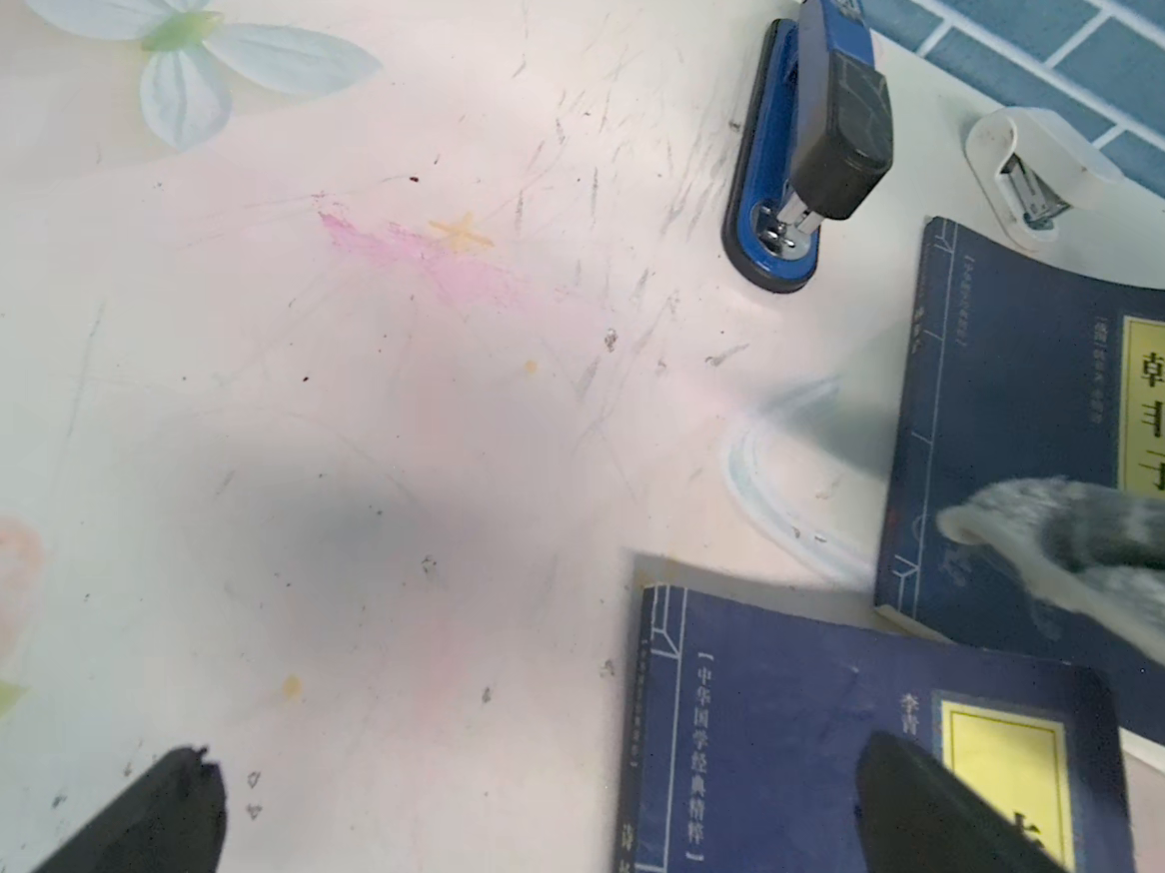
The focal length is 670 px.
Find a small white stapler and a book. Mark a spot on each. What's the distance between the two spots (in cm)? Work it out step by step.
Small white stapler: pixel (1033, 166), depth ≈ 31.9 cm
Book: pixel (1055, 417), depth ≈ 26.8 cm
Difference in the image plane ≈ 11.2 cm
Depth difference = 31.9 - 26.8 = 5.1 cm
Straight-line distance = √(difference in the image plane² + depth difference²) = √(11.2² + 5.1²) = 12.3 cm
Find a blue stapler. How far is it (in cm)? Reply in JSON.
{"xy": [815, 136], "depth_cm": 23.8}
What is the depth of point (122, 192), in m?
0.22
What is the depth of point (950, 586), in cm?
23.1
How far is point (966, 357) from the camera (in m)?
0.28
